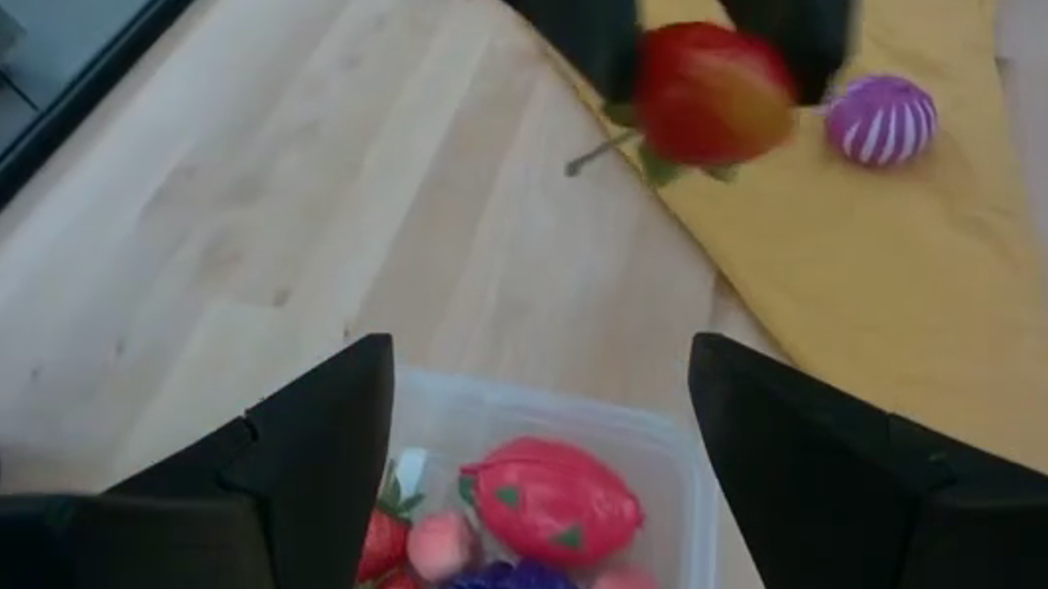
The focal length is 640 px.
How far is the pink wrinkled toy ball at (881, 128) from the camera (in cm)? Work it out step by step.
Physical span ≈ 5.0 cm
Edges: (881, 75), (881, 166)
Span in pixels = 166 - 75 = 91 px
Depth = focal length · physical span / span in pixels = 640 · 5.0 / 91 = 35.2 cm
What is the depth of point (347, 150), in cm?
44.2
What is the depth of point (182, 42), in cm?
54.9
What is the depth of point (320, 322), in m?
0.36
